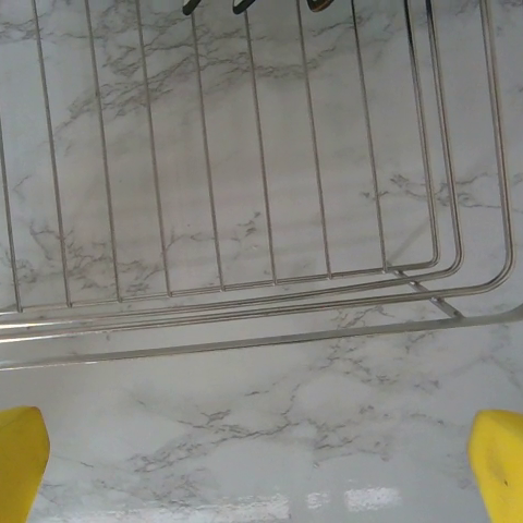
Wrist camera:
Give the horizontal offset in the image from the fingertips to the dish rack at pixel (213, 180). [inches] Format: JSON Count right as positive.
Answer: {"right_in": -1.1}
Find the depth of the dish rack. [inches] Format: JSON
Answer: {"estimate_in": 10.4}
